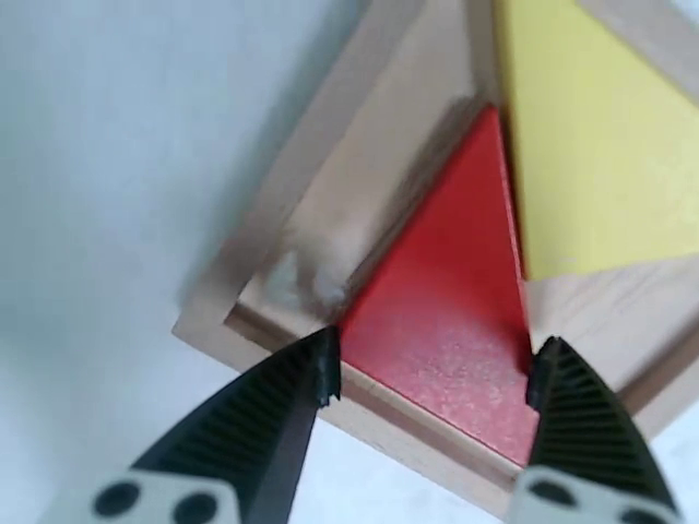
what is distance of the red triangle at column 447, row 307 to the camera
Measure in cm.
Measured from the camera, the red triangle at column 447, row 307 is 12.7 cm away.
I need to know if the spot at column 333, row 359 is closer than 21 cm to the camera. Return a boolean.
True
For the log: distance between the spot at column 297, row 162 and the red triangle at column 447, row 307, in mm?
The segment joining the spot at column 297, row 162 and the red triangle at column 447, row 307 has a length of 52 mm.
